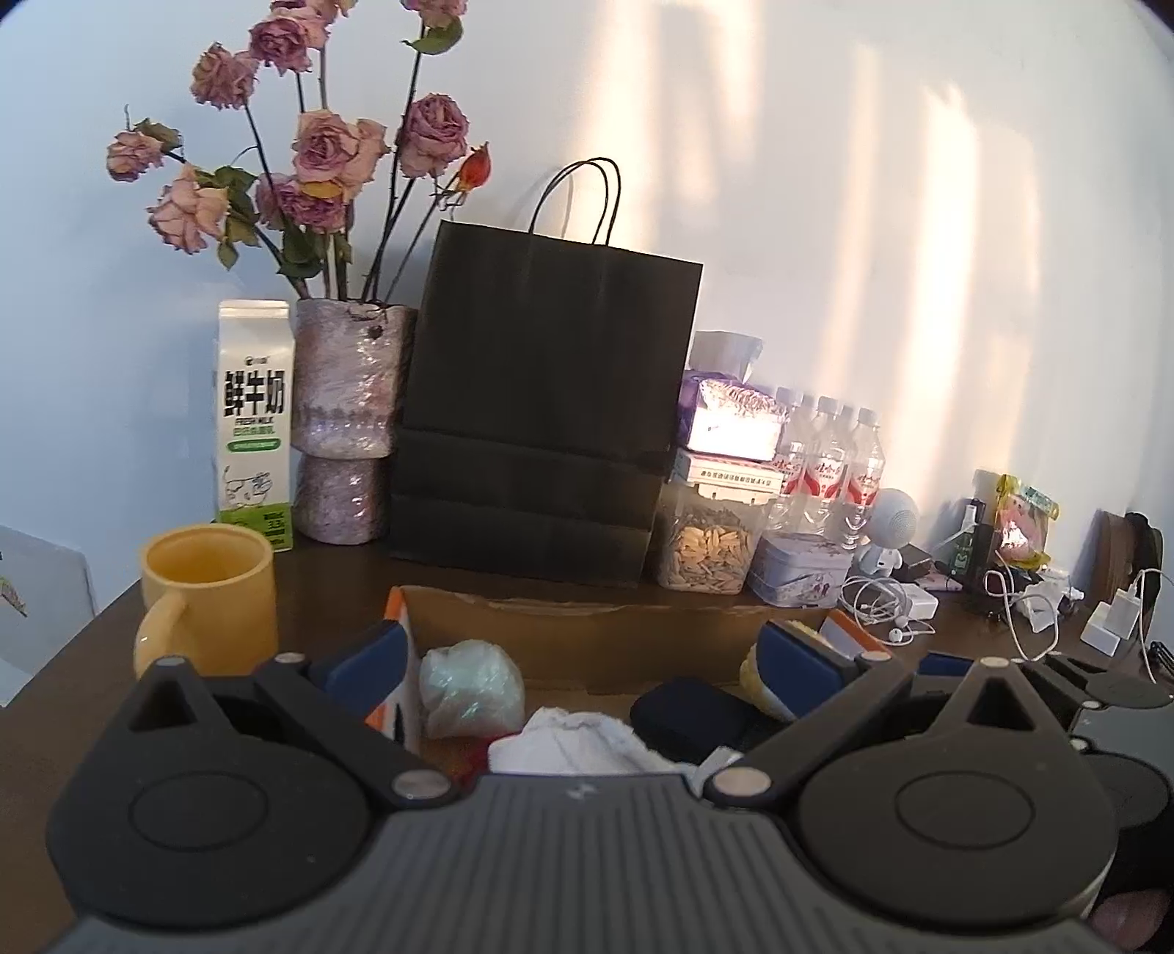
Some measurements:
With the dark blue case at 690,716 as reference, camera depth of the seed jar: farther.
In the frame, the dark blue case at 690,716 relative to the yellow mug is on the right.
the depth move for the seed jar to reach the white crumpled cloth at 581,741, relative to the camera, is closer
If the robot picked up the yellow mug, it would carry it to the white crumpled cloth at 581,741 by moving it to the right in the frame.
